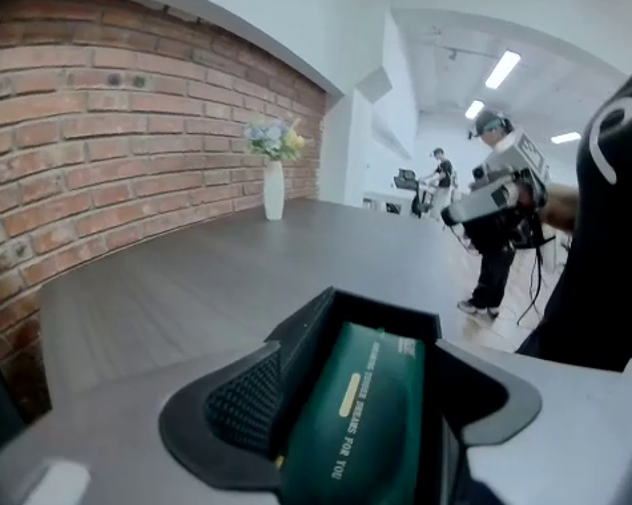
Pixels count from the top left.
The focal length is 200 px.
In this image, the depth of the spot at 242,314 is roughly 30.5 centimetres.
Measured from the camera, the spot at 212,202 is 69.7 centimetres away.
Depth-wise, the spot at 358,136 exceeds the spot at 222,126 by 57.6 centimetres.
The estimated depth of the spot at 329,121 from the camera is 115.6 centimetres.
